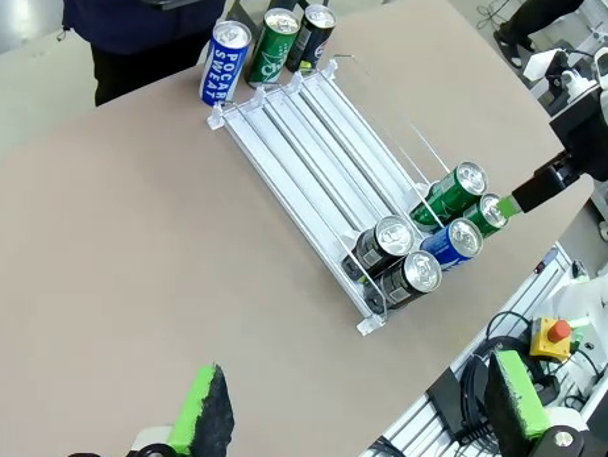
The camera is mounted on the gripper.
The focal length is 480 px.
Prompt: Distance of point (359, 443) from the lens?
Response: 56.8 cm

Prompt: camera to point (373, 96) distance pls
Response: 80.2 cm

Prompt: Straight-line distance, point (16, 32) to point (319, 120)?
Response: 163.6 cm

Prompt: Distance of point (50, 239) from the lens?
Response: 54.1 cm

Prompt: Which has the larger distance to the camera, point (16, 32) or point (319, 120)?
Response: Point (16, 32)

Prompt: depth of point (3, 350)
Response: 47.2 cm

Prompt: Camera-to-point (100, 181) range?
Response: 59.1 cm

